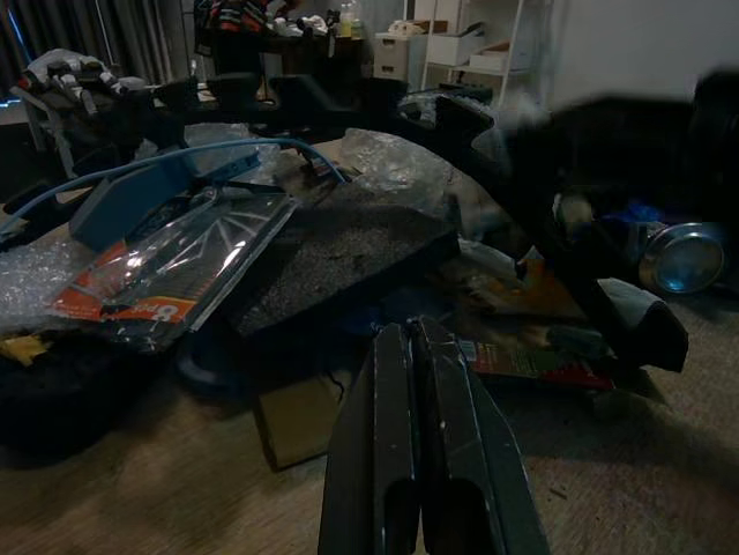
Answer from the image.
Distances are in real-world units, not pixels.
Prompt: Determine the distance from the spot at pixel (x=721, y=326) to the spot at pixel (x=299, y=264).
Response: Approx. 28.6 cm

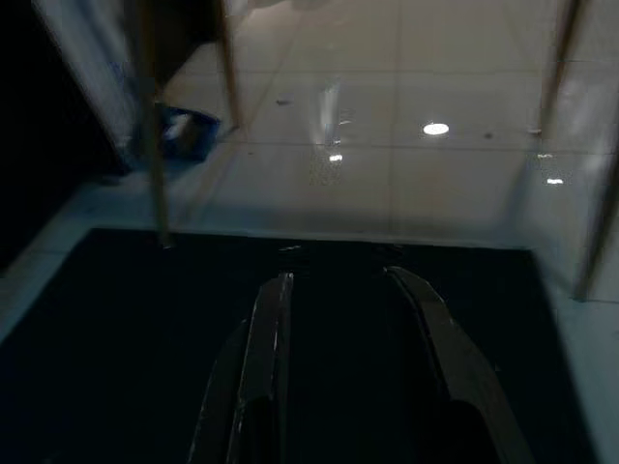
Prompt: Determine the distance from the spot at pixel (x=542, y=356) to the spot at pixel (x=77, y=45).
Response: Approx. 143.9 cm

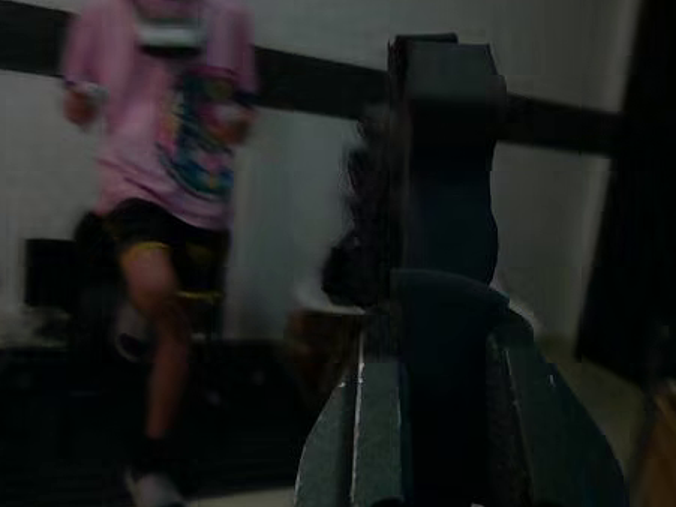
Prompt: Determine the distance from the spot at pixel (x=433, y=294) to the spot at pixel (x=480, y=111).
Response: Approx. 4.5 cm

